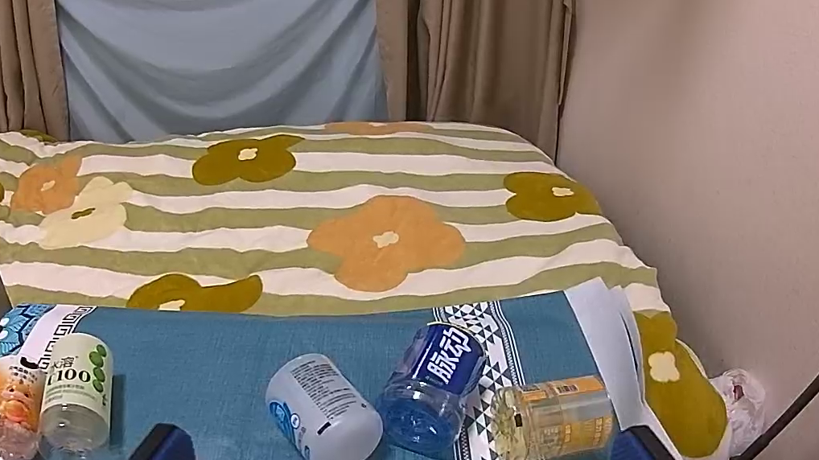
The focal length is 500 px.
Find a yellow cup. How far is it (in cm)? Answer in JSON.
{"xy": [554, 421], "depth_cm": 33.3}
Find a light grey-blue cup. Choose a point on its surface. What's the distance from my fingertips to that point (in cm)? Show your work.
Where the fingertips would meet: pixel (402, 426), depth ≈ 12.9 cm
Light grey-blue cup: pixel (322, 412), depth ≈ 32.9 cm
Ahead = object depth − fingertip depth = 32.9 − 12.9 = 20.0 cm
Right of the fingertips ≈ -5.3 cm
Down from the fingertips ≈ 4.8 cm
Distance = √(ahead² + right² + down²) = √(20.0² + (-5.3)² + 4.8²) = 21.2 cm
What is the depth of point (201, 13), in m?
1.304
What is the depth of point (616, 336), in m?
0.431
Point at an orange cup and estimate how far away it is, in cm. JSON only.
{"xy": [14, 404], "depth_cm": 31.5}
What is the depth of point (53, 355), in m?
0.355
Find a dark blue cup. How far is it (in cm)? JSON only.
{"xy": [430, 397], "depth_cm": 34.4}
